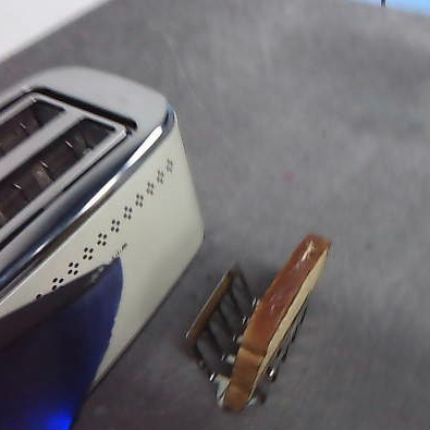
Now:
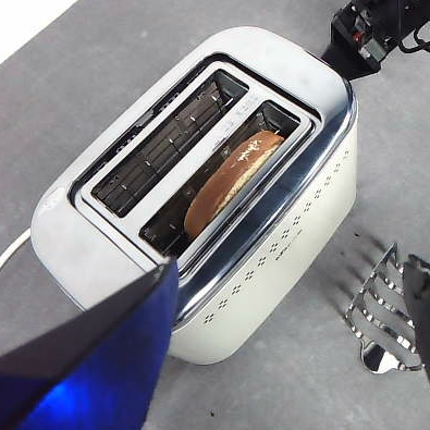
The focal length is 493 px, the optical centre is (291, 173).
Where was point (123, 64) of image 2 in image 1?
out of view
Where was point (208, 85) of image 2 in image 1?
[26, 117]
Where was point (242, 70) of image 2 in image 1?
[60, 98]
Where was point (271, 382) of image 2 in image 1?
out of view
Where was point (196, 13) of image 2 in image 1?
hidden
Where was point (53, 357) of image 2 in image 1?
on the gripper
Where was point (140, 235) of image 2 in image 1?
out of view
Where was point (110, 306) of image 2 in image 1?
on the gripper
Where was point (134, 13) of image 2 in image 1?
out of view
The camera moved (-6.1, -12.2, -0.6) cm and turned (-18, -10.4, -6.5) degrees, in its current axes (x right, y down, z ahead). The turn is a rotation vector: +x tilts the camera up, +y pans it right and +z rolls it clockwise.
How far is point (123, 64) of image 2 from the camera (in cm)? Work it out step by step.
Same point in image 1: out of view, so can't triangulate
Depth ≈ 64.9 cm
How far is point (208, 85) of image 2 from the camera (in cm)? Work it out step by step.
Same point in image 1: (26, 117)
Lens distortion: small
Corrected for the turn = (26, 117) rotated by (18, 10.4, 6.5) degrees = (130, -67)
Parallax in y = -67 - 85 = -152 px
Pixels from centre = -67 - 173 = -240 px
Depth = (focal length * move down - pixels from centre * move ahead) / parallax = (493 * (-12.2) - (-240) * (-0.6)) / (-152) = (-6014.6 - 144) / (-152) = -6158.6 / (-152) = 40.5 cm
